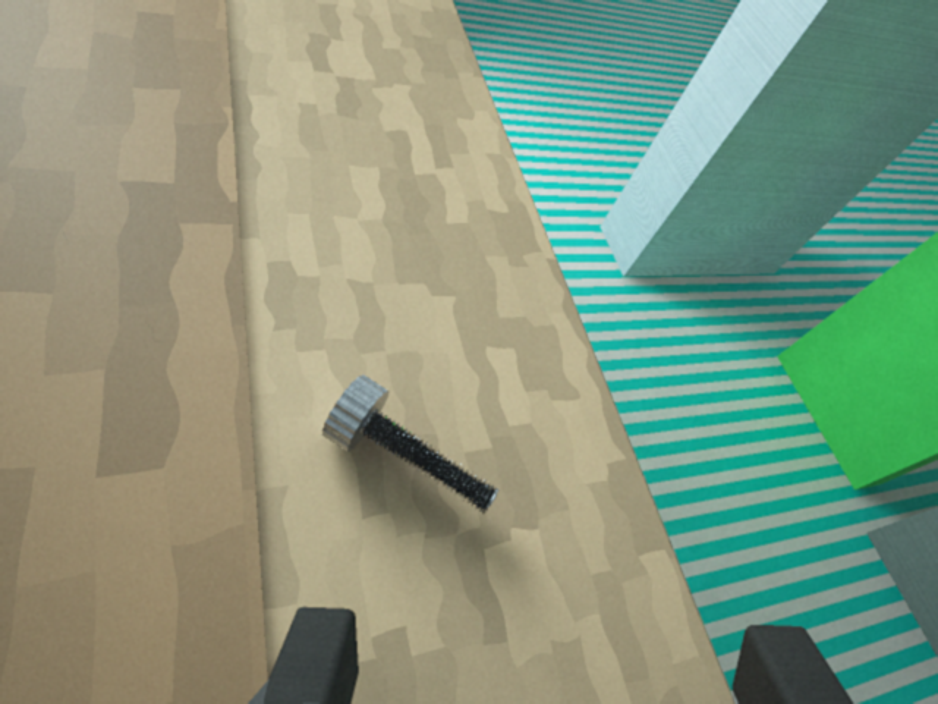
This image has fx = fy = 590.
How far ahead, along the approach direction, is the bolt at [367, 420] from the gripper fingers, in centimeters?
~6 centimeters
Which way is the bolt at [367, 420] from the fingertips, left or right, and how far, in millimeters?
40 millimeters to the left
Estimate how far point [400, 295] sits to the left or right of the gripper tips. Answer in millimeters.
38 millimeters to the left
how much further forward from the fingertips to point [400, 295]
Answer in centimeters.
~12 centimeters
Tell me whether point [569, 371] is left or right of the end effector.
right
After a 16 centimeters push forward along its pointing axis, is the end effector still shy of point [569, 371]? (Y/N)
N
